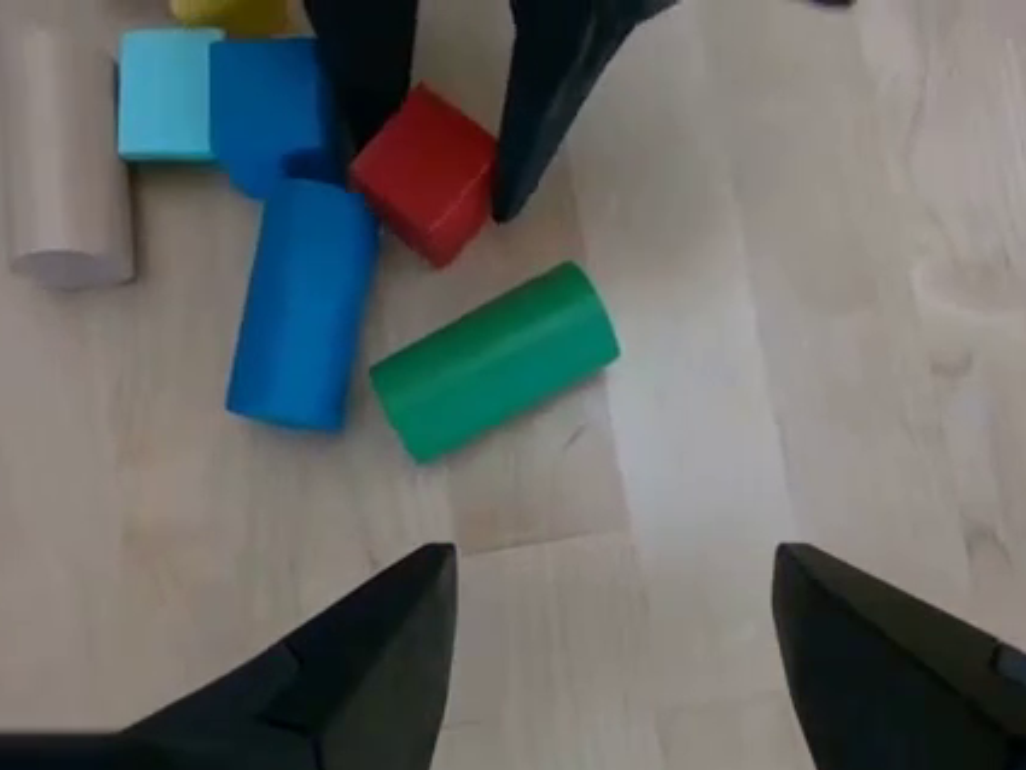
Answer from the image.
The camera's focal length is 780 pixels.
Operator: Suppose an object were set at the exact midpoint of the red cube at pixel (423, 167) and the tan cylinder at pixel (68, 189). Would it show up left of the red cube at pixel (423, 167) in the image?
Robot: yes
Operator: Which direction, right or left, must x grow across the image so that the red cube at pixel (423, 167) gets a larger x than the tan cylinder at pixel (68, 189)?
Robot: right
